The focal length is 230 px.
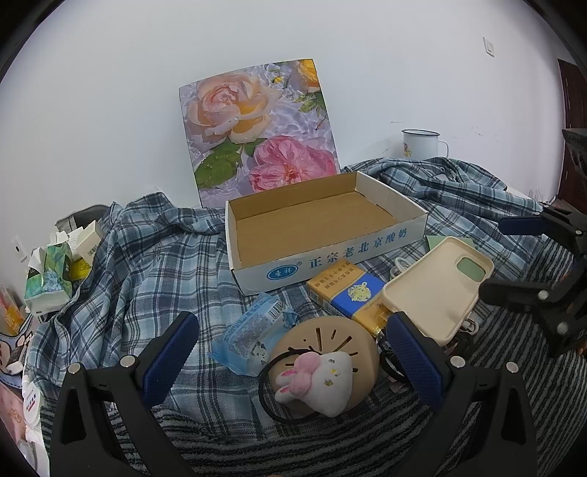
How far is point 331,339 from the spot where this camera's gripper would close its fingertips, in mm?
51

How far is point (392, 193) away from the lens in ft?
1.00

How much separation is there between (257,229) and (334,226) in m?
0.12

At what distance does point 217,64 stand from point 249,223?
0.39 meters

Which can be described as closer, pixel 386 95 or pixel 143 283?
pixel 143 283

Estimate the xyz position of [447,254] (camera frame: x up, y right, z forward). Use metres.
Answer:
(-0.007, 0.171, 0.208)

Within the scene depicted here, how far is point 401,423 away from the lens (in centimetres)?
9.6

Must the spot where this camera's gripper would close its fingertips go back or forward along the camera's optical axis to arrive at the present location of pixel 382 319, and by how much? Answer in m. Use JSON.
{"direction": "forward", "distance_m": 0.034}

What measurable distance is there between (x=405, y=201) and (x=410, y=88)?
1.643 feet

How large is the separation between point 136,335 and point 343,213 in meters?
0.34

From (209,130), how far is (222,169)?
0.09 metres

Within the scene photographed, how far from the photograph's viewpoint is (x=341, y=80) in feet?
1.47

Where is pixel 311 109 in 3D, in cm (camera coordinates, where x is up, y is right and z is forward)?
(28.4, 3.6, 40.5)

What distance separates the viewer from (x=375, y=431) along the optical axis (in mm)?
96

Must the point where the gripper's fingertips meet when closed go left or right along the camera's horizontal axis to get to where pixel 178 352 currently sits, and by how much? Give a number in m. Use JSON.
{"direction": "left", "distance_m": 0.050}

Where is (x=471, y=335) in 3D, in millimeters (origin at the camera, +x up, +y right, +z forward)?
(-72, 145, 131)

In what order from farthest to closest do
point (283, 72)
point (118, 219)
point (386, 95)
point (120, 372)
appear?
point (386, 95) > point (283, 72) > point (118, 219) > point (120, 372)

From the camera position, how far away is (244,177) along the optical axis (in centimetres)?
42.8

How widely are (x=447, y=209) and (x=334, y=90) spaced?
39.9 centimetres

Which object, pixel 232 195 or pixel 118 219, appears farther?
pixel 232 195

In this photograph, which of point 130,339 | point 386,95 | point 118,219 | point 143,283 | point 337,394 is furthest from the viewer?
point 386,95

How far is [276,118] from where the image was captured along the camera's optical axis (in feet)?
1.32

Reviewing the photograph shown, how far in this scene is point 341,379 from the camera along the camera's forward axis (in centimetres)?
11.0

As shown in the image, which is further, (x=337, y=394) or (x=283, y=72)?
(x=283, y=72)

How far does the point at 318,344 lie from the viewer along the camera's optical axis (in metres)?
0.16

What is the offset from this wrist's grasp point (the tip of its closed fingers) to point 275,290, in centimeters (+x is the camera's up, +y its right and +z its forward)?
(-1.1, -1.9, 10.7)

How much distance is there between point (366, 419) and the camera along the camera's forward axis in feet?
0.35
